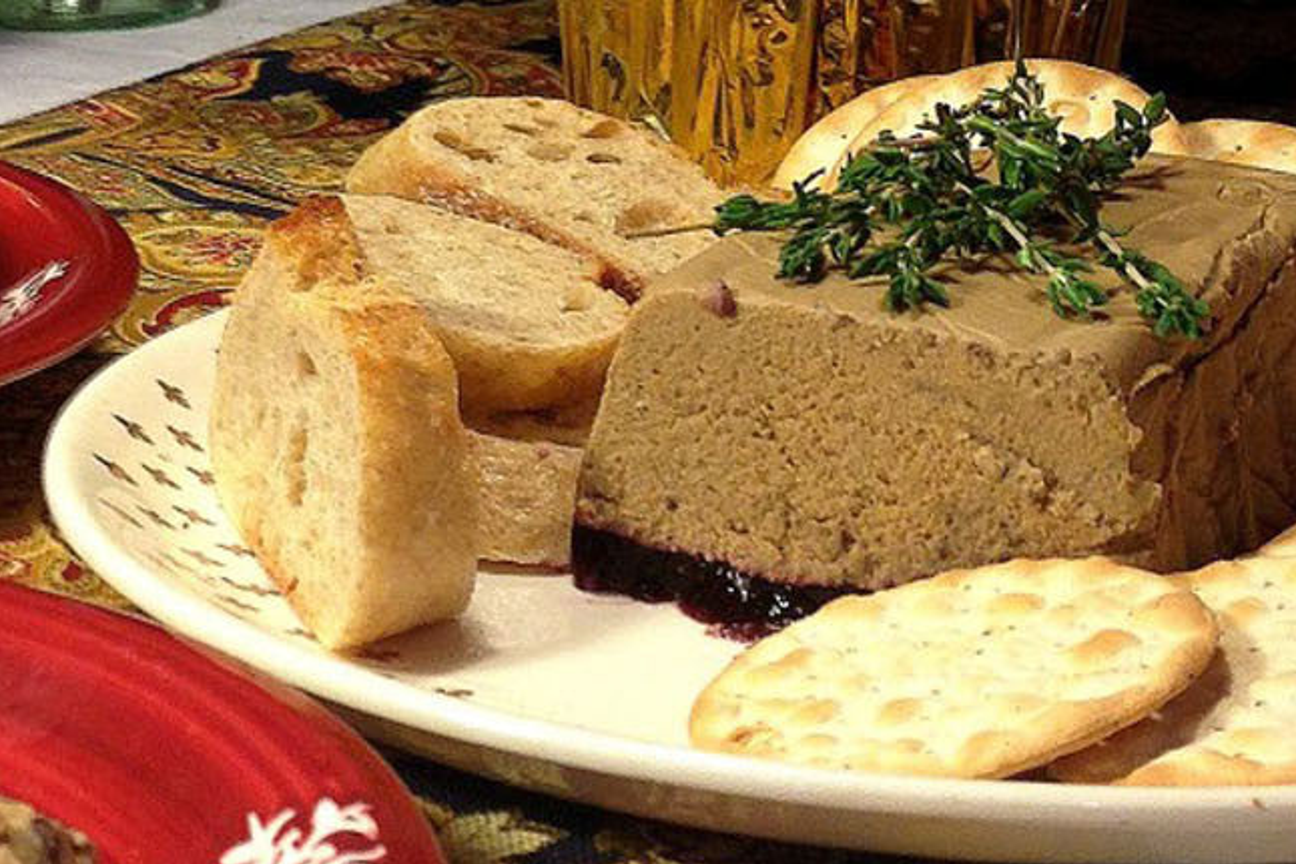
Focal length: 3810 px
The range from the camera to the pate loaf seen at (980, 407) is 47.0 centimetres.
The range from the camera to the fresh thyme sprig is 48.7 centimetres.
The range from the camera to the point at (663, 33) is 65.3 centimetres.
The range from the camera to the point at (671, 87) is 65.6 centimetres.
